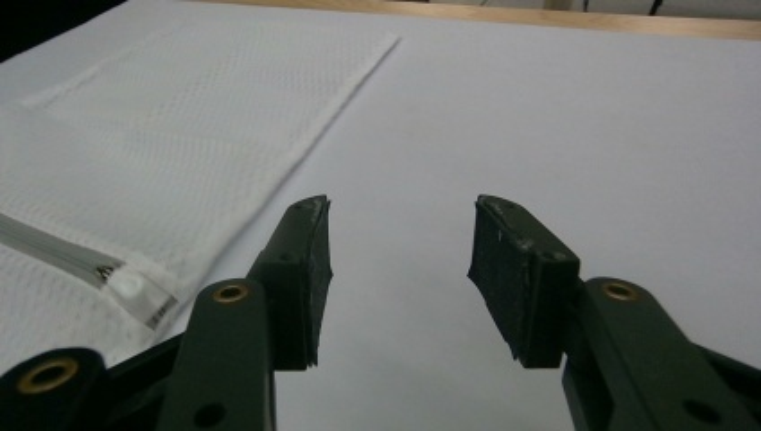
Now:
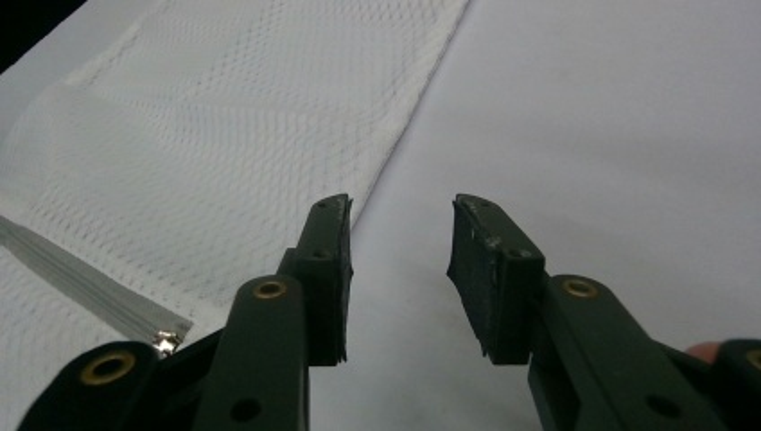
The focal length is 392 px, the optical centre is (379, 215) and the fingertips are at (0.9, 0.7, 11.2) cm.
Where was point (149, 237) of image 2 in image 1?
[94, 215]
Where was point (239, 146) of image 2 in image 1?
[176, 162]
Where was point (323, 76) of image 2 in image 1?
[250, 119]
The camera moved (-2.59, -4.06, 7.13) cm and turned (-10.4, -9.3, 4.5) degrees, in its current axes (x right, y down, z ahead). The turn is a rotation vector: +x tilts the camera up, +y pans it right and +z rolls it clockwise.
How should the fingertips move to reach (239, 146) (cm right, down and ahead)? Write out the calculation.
Same point in image 1: (176, 162)
Lens distortion: small
Without the rotation = (176, 162) rotated by (10.4, 9.3, -4.5) degrees = (239, 107)
Shift in y = 107 − 146 = -39 px
Pixels from centre = 107 − 215 = -108 px
Depth = (focal length × move down − pixels from centre × move ahead) ÷ shift = (392 × (-4.06) − (-108) × 7.13) ÷ (-39) = (-1591.52 − (-770.04)) ÷ (-39) = -821.48 ÷ (-39) = 21.1 cm
Right of the camera = (x − centre x) × depth ÷ focal length = (239 − 379) × 21.1 ÷ 392 = -7.5 cm
Down from the camera = (y − centre y) × depth ÷ focal length = (146 − 215) × 21.1 ÷ 392 = -3.7 cm
Offset = (right, down, depth) − fingertips = (-7.5, -3.7, 21.1) − (0.9, 0.7, 11.2) = (-8.4, -4.4, 9.9) cm
If I closed now, would that point be between the fingertips? no
